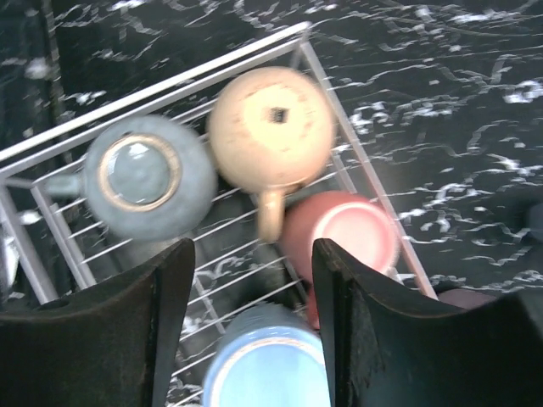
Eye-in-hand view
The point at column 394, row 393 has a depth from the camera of 7 centimeters.
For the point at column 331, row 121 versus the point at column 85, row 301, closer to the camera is the point at column 85, row 301.
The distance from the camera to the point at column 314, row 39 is 37 centimeters.
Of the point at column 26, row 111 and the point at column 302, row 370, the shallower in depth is the point at column 302, row 370.
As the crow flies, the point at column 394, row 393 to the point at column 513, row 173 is 41 centimeters.
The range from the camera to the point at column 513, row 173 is 38 centimeters.
